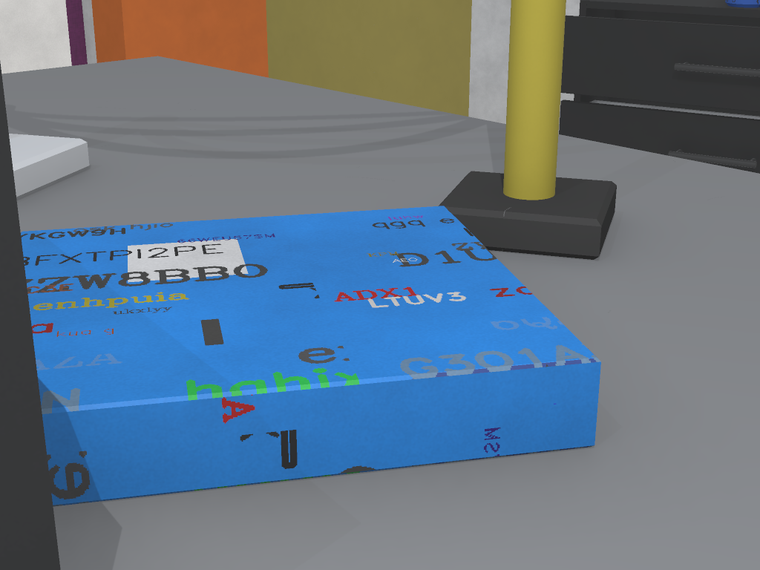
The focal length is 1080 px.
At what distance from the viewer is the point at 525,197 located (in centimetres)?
39.9

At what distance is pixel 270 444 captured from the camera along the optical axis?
23.4cm

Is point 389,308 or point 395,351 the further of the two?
point 389,308

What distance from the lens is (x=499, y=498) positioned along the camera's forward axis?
0.232 metres

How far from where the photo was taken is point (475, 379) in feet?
0.785

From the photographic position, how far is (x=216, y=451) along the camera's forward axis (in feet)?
0.759

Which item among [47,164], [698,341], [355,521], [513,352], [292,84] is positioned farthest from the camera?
[292,84]

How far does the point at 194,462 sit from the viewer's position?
231 millimetres

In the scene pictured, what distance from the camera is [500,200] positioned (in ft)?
1.307

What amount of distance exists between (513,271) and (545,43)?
0.269 feet

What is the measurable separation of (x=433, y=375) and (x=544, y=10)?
0.186 m

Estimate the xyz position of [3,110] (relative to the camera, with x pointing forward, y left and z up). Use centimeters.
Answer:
(13.7, 4.8, 2.2)

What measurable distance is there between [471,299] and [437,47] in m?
1.774

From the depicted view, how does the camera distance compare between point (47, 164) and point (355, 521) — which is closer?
point (355, 521)

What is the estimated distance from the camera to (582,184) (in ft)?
1.380

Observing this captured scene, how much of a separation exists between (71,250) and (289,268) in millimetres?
67

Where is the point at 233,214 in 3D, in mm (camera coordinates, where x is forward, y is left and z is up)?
(434, 59, 28)

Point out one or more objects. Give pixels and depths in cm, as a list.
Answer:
- box (290, 352): 24.7 cm
